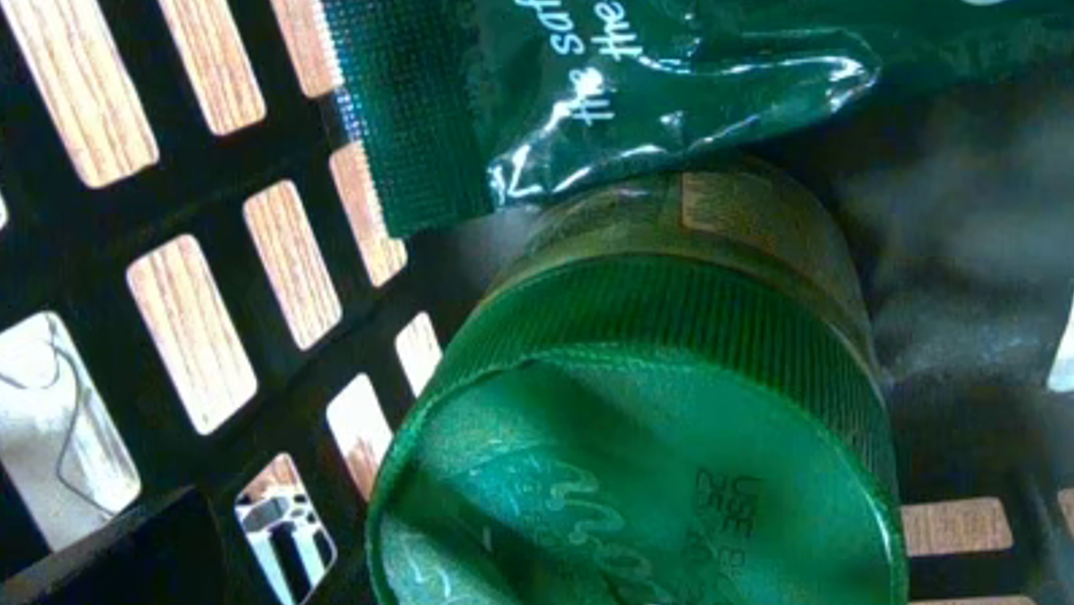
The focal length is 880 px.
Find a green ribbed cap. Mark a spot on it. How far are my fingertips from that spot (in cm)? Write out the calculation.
Where the fingertips would meet: at (645, 536), depth ≈ 9.5 cm
Green ribbed cap: at (638, 546), depth ≈ 10.2 cm
Forward = object depth − fingertip depth = 10.2 − 9.5 = 0.7 cm
Right of the fingertips ≈ -0.1 cm
Down from the fingertips ≈ 0.4 cm
Total distance = √(forward² + right² + down²) = √(0.7² + (-0.1)² + 0.4²) = 0.8 cm
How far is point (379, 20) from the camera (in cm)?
14.3
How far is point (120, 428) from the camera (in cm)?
10.3
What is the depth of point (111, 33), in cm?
10.9
